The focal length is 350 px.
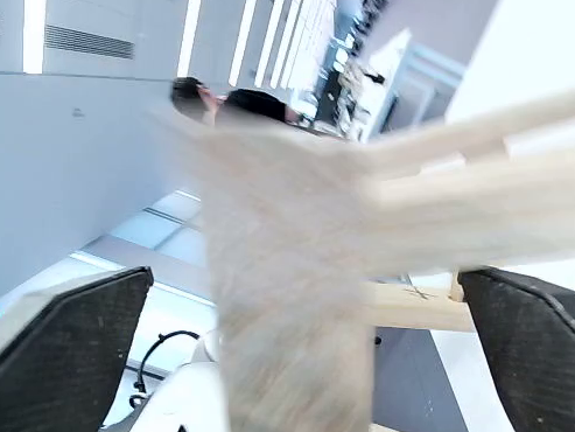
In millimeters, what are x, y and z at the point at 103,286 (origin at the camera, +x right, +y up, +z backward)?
(-40, -16, -78)

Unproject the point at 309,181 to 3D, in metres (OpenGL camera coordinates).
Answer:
(0.005, 0.008, -0.080)

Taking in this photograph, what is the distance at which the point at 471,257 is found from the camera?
0.276 ft

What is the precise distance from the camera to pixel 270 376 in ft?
0.25

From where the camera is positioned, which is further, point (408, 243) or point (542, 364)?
point (408, 243)

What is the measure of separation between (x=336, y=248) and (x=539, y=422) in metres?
0.05

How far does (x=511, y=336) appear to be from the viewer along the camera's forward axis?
2.85 inches

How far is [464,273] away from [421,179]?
0.03 metres

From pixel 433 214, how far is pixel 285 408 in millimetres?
57

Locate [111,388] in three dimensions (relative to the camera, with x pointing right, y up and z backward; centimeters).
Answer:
(-4.0, -3.9, -7.8)

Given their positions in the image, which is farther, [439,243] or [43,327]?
[439,243]

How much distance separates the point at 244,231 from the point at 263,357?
0.03 m

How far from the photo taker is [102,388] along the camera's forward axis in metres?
0.07

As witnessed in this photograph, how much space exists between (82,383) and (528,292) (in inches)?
3.58

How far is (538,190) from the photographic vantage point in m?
0.08

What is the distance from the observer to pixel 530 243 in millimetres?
82

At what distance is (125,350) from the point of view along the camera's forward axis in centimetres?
8.4

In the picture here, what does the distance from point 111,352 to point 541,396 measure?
0.296 ft

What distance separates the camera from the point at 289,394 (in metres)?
0.08

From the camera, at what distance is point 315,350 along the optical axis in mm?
78
